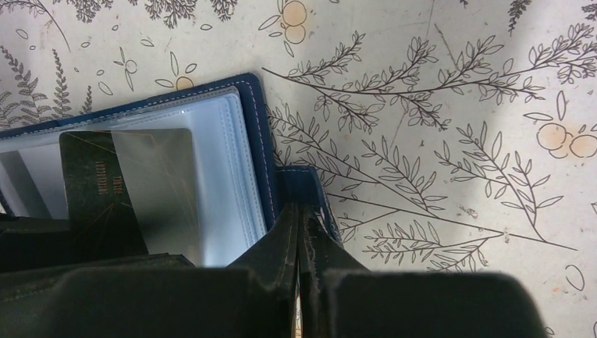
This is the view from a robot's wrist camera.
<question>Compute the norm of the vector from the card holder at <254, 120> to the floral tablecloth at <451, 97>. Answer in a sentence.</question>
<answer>My estimate is 78mm.</answer>
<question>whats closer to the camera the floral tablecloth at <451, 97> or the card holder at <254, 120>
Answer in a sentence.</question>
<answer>That would be the floral tablecloth.</answer>
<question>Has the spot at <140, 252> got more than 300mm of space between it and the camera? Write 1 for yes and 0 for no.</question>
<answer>0</answer>
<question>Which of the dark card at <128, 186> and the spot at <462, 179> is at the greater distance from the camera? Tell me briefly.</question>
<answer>The dark card at <128, 186>.</answer>
